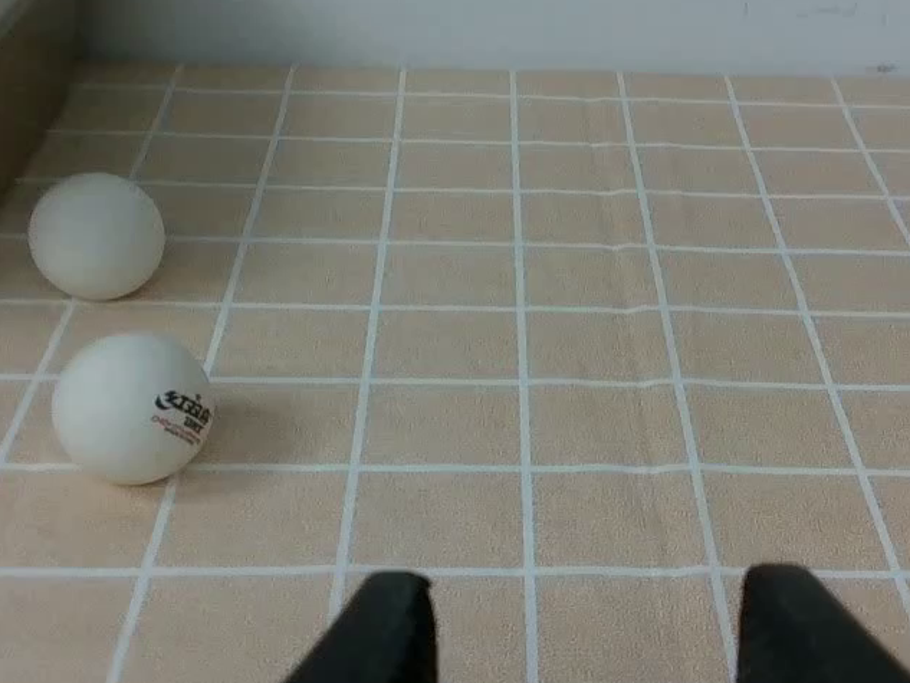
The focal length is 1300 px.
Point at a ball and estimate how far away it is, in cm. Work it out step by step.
Position in the image: (95, 220)
Opposite edges: (97, 173), (97, 299)
Apparent span = 299 - 173 = 126 px
Actual span: about 4.0 cm
Depth = focal length * actual span / apparent span = 1300 * 4.0 / 126 = 41.3 cm
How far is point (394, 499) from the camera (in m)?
0.353
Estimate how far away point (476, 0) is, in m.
0.569
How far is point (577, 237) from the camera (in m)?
0.467
